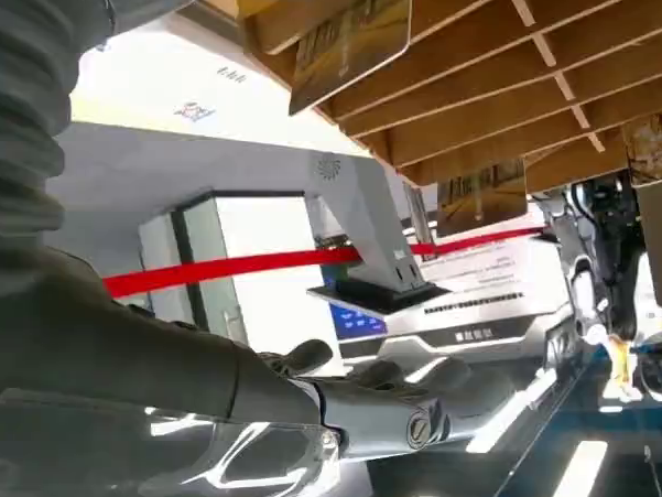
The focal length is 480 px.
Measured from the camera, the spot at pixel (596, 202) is 1929 millimetres away.
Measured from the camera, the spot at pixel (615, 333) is 1888 millimetres away.
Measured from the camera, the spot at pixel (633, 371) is 1928 millimetres away.
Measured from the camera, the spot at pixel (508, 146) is 247 millimetres away.
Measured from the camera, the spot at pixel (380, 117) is 224 millimetres away.
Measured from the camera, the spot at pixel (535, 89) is 213 millimetres away.
